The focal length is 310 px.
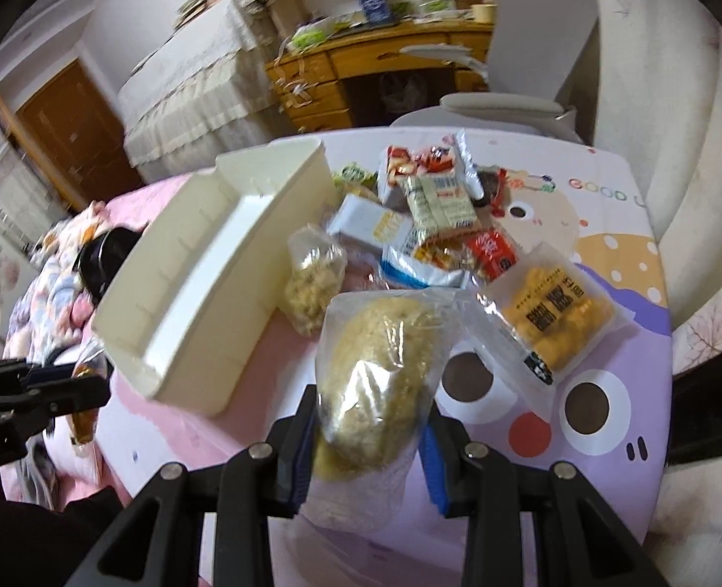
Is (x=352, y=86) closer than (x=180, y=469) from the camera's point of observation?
No

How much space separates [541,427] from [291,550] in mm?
215

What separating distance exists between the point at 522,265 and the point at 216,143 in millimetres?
1779

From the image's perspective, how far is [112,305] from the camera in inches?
12.68

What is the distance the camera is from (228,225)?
0.435m

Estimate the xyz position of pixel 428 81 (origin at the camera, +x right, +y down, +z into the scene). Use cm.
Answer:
(33.6, -110.1, 127.4)

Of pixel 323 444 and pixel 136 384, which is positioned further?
pixel 136 384

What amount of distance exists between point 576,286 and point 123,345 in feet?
1.733

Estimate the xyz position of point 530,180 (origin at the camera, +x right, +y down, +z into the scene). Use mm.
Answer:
(201, -138, 307)

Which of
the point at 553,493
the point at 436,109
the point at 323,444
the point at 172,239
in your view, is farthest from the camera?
the point at 436,109

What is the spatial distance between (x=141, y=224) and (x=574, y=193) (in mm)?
1312

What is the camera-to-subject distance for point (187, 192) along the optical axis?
402 mm

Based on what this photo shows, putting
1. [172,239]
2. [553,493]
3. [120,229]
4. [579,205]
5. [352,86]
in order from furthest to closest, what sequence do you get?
[352,86] → [120,229] → [172,239] → [579,205] → [553,493]

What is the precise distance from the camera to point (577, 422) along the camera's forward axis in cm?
16.7

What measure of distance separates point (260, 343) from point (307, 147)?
0.228 m

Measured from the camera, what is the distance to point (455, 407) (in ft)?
0.674

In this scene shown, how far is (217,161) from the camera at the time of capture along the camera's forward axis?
41.0 cm

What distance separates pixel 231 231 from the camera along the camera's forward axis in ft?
1.385

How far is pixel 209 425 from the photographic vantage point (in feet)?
0.840

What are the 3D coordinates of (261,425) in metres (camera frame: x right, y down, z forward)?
(-0.089, 0.116, 0.242)

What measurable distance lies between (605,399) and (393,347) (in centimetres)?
19.4

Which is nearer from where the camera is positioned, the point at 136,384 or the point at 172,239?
the point at 136,384

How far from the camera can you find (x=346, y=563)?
0.159 meters
